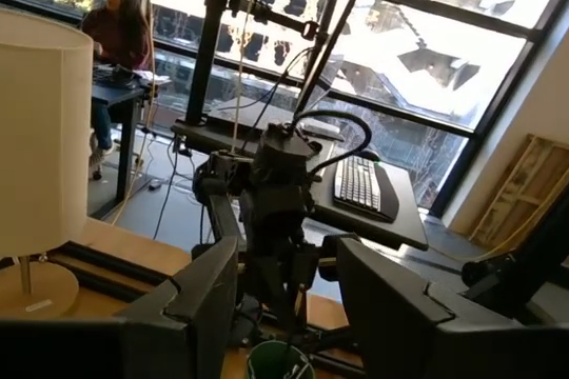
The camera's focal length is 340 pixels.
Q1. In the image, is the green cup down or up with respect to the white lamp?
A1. Down

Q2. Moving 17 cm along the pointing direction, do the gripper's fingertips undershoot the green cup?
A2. Yes

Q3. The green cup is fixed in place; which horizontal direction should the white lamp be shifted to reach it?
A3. Right

